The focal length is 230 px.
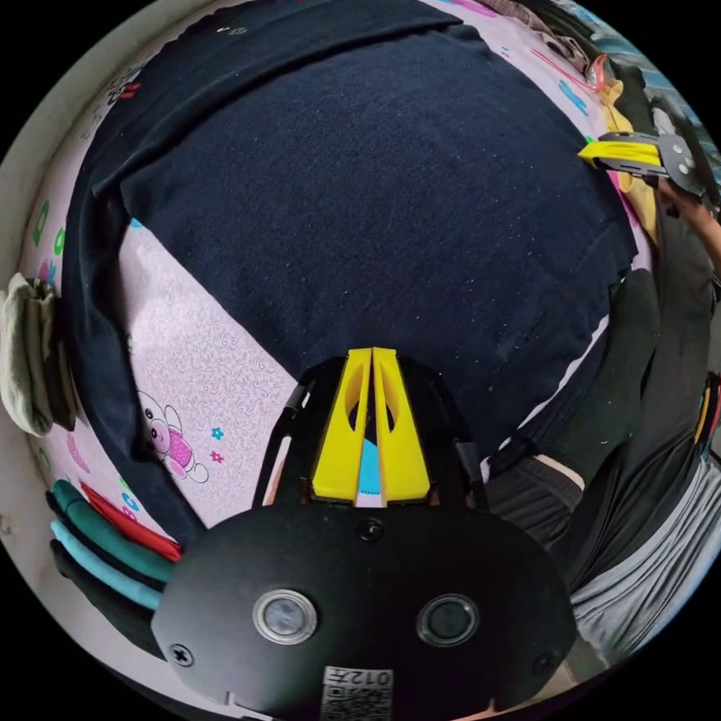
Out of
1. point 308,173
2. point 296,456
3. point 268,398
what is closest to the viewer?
point 296,456

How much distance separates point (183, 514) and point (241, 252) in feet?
1.40

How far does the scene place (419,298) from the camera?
20.3 centimetres

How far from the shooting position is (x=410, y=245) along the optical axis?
0.19 m

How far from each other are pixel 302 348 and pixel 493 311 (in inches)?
7.56

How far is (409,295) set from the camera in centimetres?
20.2

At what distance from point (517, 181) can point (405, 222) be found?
0.16m

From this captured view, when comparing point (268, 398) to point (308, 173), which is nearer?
point (308, 173)

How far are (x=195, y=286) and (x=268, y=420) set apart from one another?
0.17 meters

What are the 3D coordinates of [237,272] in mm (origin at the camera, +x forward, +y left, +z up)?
(191, 116, 82)

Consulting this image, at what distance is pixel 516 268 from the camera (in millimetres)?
194

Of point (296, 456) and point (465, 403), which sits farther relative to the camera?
point (465, 403)

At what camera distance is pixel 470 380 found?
0.22m

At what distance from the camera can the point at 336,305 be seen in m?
0.20

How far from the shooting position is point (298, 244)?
18.7cm

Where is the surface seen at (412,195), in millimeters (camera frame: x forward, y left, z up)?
(178, -48, 154)

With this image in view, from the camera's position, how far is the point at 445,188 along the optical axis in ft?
0.58

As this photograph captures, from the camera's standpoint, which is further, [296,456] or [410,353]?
[410,353]

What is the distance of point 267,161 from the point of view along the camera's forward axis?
16.2 centimetres

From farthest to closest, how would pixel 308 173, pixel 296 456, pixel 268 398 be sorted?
1. pixel 268 398
2. pixel 308 173
3. pixel 296 456

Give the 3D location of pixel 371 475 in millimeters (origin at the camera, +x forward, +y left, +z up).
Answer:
(257, -13, -139)

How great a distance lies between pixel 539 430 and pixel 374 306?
241 mm

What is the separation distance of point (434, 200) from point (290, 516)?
0.809 ft
